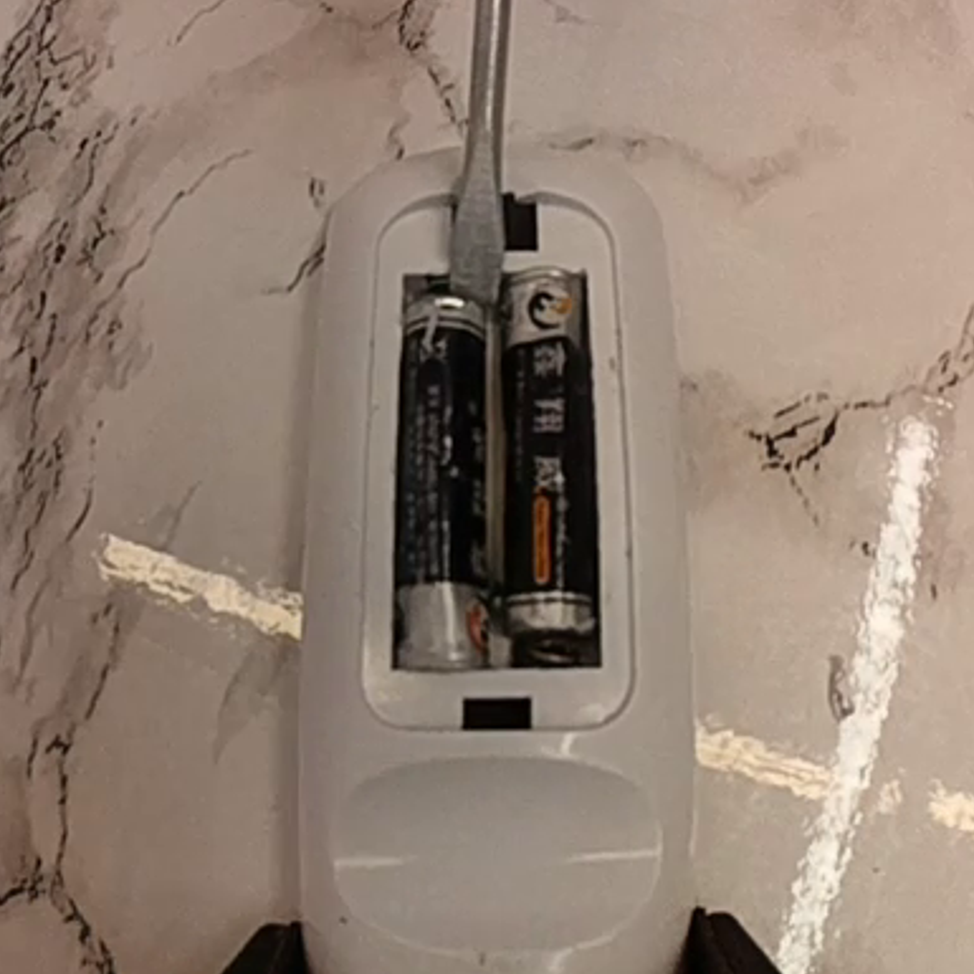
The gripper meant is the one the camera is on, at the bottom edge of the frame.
Along the gripper's own up/down axis, how far is the battery located at (552, 481) from the gripper's pointing line (cm)? A rough figure will do.
Answer: up by 5 centimeters
Along the tool's pointing axis, how far past the tip is the battery located at (552, 481) (cm)? A rough figure will do.
Answer: 2 centimeters
